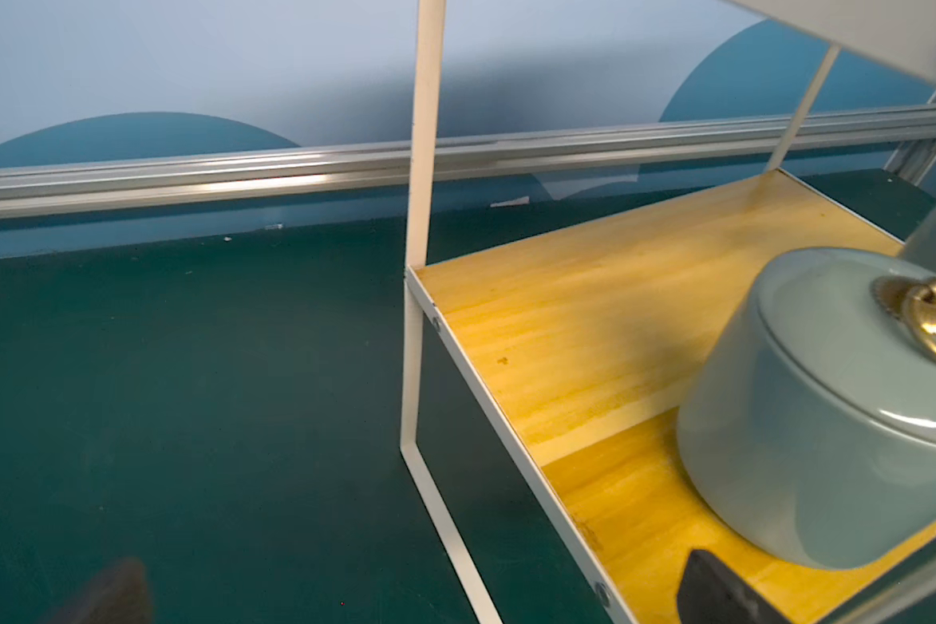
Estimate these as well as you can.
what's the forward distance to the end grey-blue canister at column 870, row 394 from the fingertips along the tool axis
0.048m or so.
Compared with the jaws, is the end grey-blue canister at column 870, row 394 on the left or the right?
Right, no doubt.
